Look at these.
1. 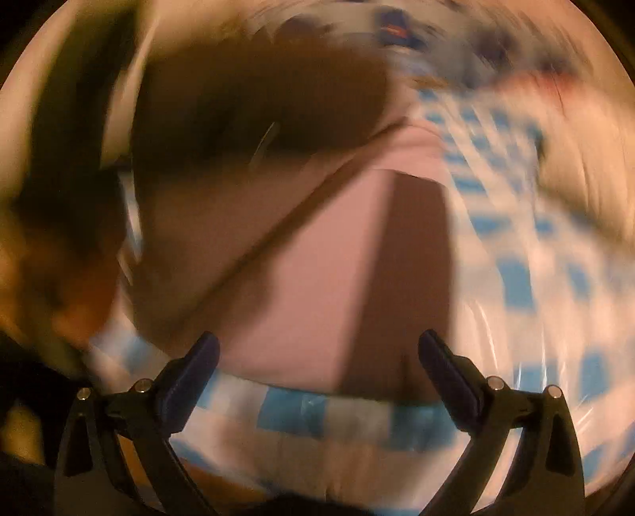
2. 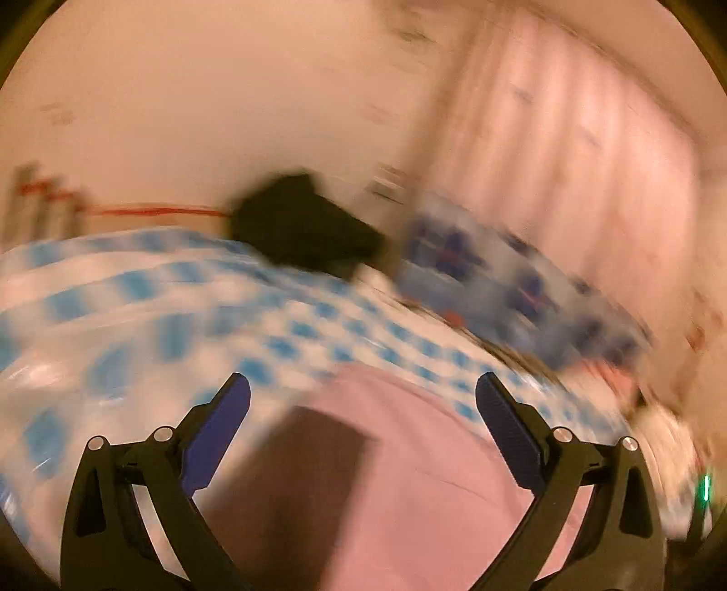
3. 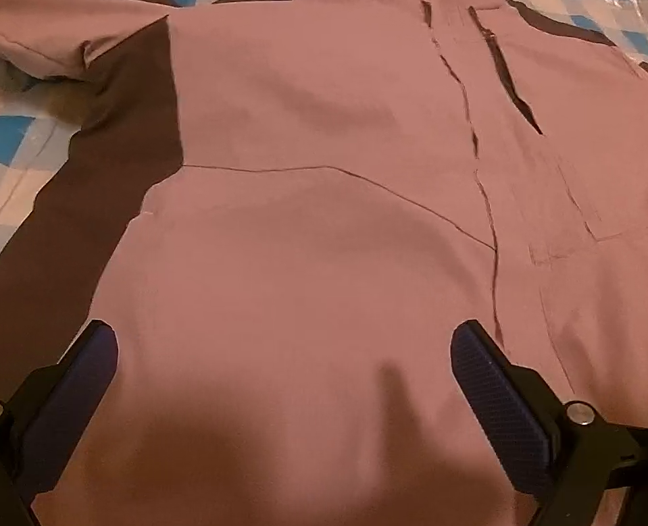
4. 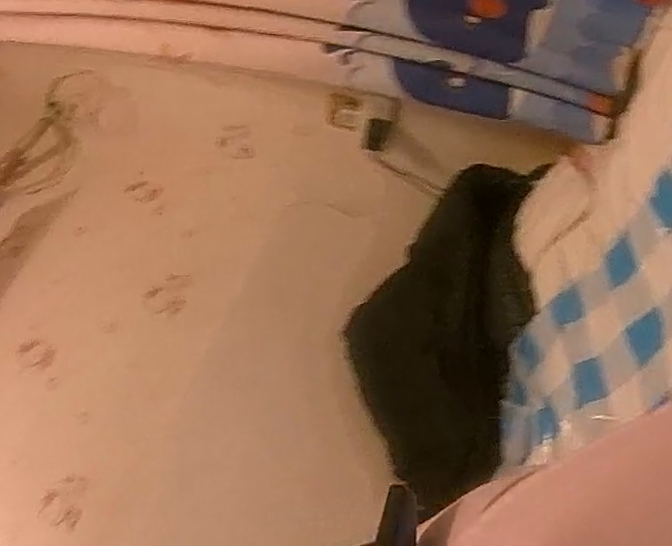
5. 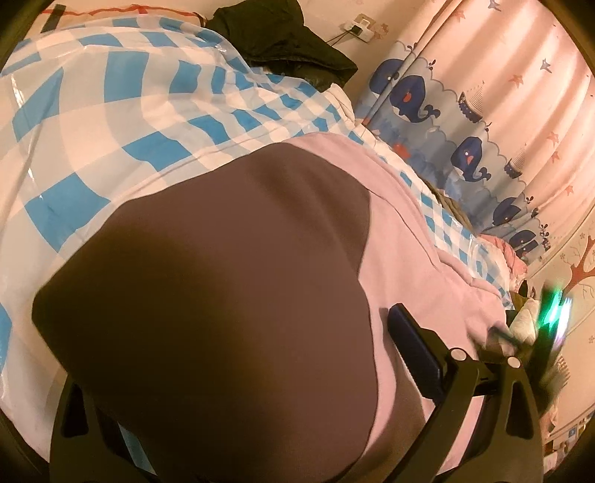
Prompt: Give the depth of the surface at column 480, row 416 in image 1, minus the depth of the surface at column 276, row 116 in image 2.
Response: -64.4 centimeters

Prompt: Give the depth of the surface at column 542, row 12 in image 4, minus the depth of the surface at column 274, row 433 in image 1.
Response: 69.3 centimeters

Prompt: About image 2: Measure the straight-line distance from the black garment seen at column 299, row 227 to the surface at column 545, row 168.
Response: approx. 108.0 centimeters

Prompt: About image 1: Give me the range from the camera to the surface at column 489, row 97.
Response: approx. 44.3 centimeters

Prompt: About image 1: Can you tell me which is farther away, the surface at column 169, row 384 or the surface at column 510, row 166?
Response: the surface at column 510, row 166

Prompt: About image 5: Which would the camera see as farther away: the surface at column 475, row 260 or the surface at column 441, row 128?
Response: the surface at column 441, row 128

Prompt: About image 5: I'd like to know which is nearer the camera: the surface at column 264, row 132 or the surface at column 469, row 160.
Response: the surface at column 264, row 132

